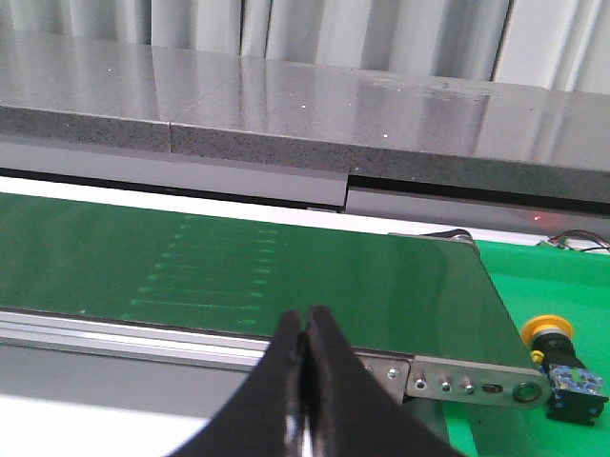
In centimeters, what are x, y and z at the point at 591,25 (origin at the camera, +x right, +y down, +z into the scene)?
(62.9, -41.8, 102.7)

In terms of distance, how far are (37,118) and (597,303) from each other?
65.9 cm

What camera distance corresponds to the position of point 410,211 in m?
0.608

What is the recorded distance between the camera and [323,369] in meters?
0.085

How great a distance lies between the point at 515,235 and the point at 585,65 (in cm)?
71.4

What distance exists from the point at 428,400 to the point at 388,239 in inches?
5.63

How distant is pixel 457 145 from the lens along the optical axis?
0.597 meters

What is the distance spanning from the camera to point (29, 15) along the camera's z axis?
110.2cm

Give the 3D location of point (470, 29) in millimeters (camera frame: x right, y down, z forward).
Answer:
(382, -428, 1073)

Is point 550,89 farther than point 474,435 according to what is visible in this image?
Yes

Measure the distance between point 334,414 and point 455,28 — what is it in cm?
112.9

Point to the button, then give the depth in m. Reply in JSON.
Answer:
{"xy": [561, 367], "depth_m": 0.338}

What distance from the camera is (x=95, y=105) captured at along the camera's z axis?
605 mm

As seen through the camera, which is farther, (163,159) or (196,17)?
(196,17)

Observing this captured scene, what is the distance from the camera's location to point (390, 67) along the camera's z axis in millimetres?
1116

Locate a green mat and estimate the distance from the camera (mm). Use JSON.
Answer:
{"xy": [561, 275], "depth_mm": 492}

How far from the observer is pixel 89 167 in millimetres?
605

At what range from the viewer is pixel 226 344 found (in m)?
0.282

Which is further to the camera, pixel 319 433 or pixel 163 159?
pixel 163 159
